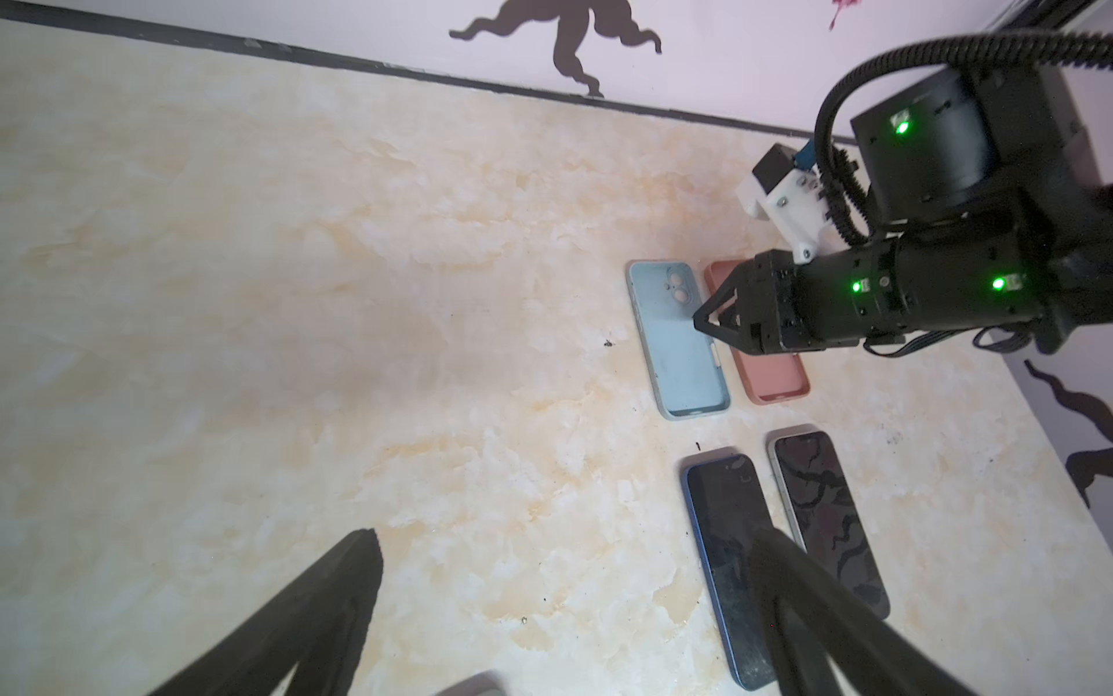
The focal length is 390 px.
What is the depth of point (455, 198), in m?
0.371
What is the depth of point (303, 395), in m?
0.273
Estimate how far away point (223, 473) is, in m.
0.245
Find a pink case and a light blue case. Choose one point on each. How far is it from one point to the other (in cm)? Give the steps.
Pink case: pixel (772, 372), depth ≈ 39.6 cm
Light blue case: pixel (676, 343), depth ≈ 37.8 cm
Gap in the image plane ≈ 10.7 cm
Depth gap = 39.6 - 37.8 = 1.8 cm
Distance = sqrt(gap in the image plane^2 + depth gap^2) = sqrt(10.7^2 + 1.8^2) = 10.9 cm
